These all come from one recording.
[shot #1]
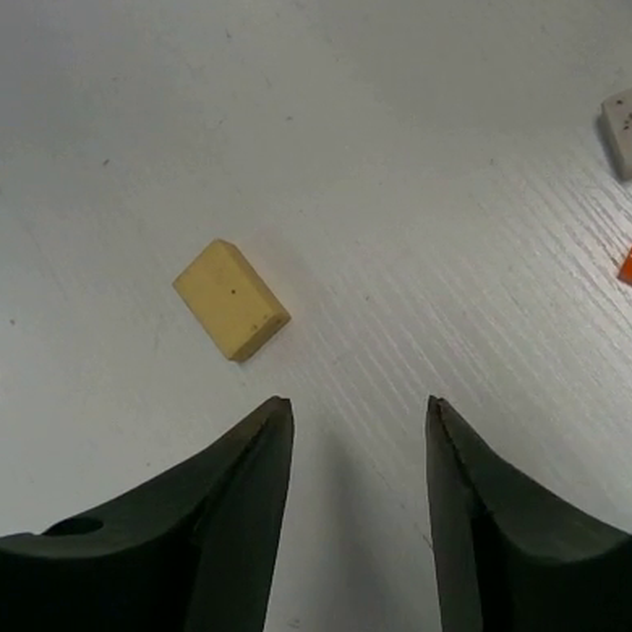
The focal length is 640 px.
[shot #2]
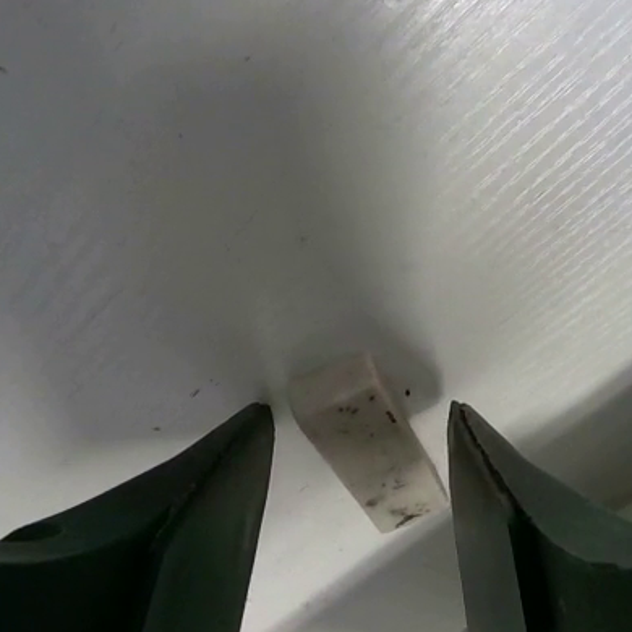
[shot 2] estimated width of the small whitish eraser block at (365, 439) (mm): 22
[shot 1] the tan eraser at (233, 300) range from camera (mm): 194
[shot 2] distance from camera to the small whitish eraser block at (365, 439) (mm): 146
